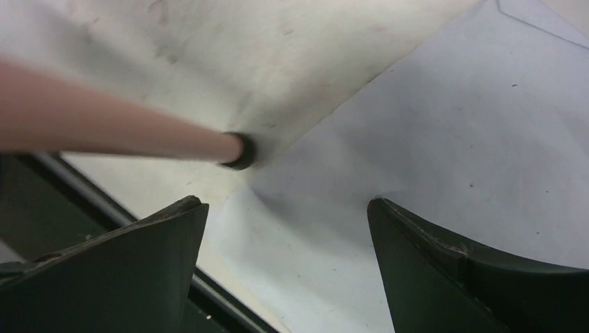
Operator: whats closer to the camera the spot at pixel [107, 243] or the spot at pixel [133, 198]
Answer in JSON.
Robot: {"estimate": "spot at pixel [107, 243]"}
Operator: Could you estimate how far the spot at pixel [187, 31] is from the camera in millimeters? Answer in JSON.
Robot: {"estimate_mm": 155}
Operator: Find the depth of the spot at pixel [94, 214]. Measure in millimeters. Answer in JSON.
Robot: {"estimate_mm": 250}
Operator: Which lies at a shorter distance from the camera: the spot at pixel [464, 32] or the spot at pixel [126, 261]? Answer in JSON.
Robot: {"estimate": "spot at pixel [126, 261]"}
Operator: From the camera, how far is the spot at pixel [150, 248] in millimeters? Answer in JSON.
Robot: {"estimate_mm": 92}
